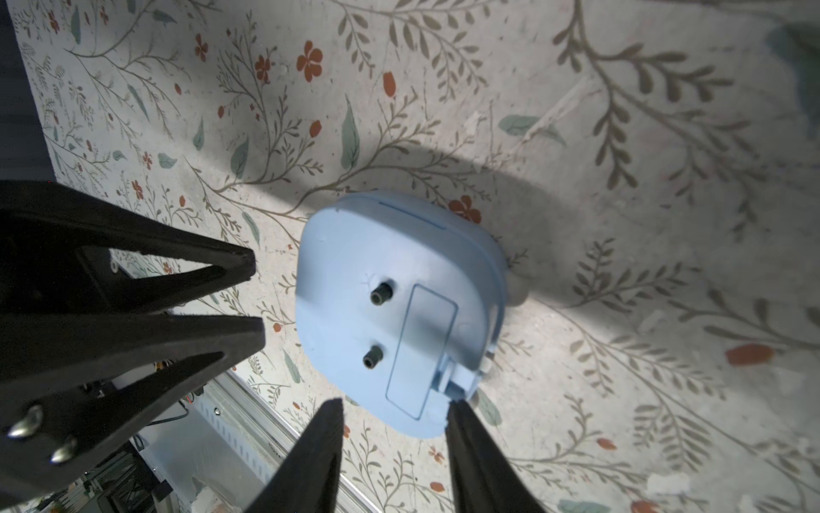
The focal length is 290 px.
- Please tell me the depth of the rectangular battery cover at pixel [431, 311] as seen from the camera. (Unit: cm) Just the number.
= 10
